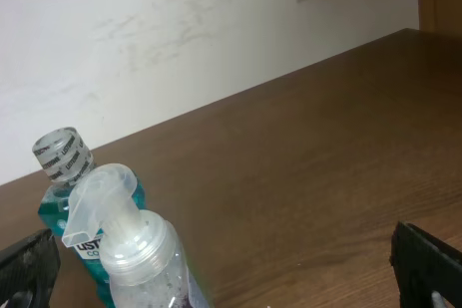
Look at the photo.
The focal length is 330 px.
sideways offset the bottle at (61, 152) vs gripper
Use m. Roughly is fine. Left by 0.10 m.
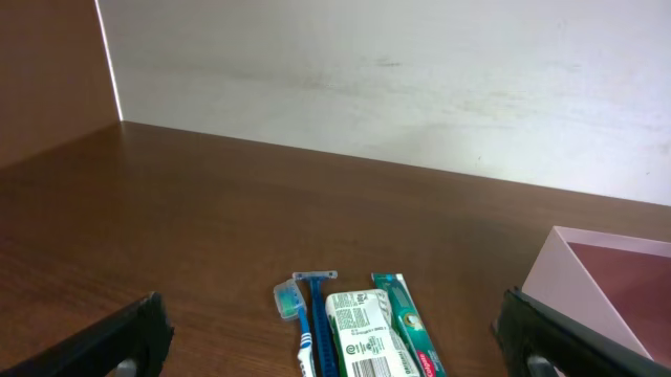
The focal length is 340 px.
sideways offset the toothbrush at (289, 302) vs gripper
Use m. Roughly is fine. Left by 0.04 m.
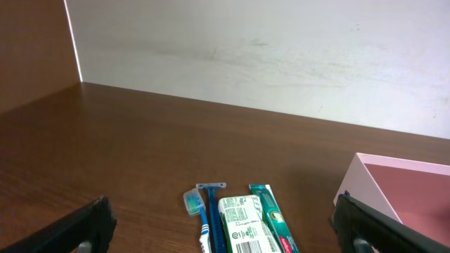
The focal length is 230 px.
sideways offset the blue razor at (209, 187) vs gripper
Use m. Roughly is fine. Left by 0.02 m.
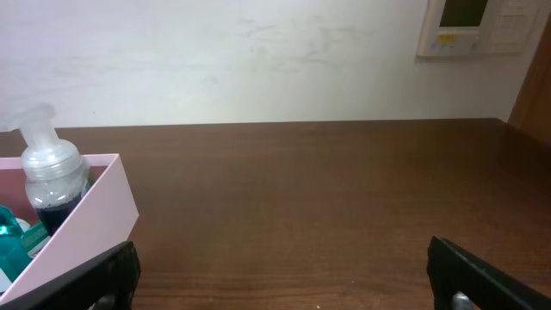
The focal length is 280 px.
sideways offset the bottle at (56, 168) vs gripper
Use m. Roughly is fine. Left by 0.20 m.
